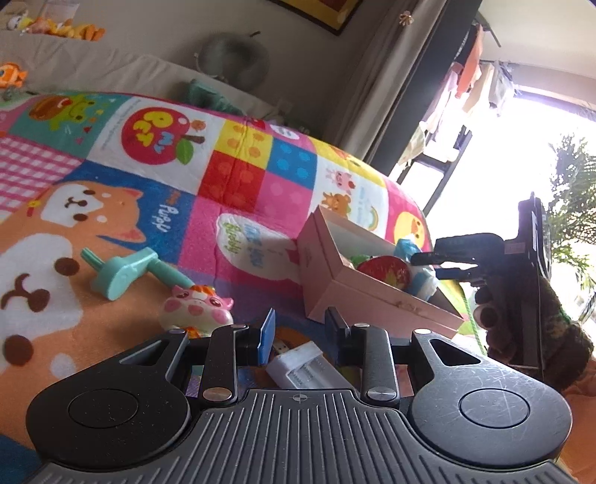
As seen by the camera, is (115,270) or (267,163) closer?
(115,270)

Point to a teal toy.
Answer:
(130, 271)

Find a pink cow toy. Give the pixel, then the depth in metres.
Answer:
(197, 309), 0.160 metres

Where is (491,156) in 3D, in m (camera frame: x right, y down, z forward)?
(1.842, -0.851, 2.102)

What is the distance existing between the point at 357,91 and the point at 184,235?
2.981 ft

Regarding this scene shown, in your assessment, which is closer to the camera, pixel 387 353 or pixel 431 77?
pixel 387 353

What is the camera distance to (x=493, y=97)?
147.8cm

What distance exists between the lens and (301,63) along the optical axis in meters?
1.125

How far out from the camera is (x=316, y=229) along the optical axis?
367mm

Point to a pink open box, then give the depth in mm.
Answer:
(372,293), 266 mm

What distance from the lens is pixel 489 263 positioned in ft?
0.846

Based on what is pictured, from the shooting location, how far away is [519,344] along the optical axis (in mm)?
208

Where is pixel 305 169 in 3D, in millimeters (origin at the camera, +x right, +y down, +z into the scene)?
(11, -146, 520)

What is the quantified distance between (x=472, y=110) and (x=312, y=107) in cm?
129.0

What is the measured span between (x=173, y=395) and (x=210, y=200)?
0.381m

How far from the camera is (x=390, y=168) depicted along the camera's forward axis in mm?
1221

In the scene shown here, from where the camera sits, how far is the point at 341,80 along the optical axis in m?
1.094

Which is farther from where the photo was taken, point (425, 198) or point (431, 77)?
point (425, 198)

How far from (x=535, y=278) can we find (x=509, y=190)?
7.855 feet

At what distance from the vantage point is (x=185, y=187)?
0.402 metres
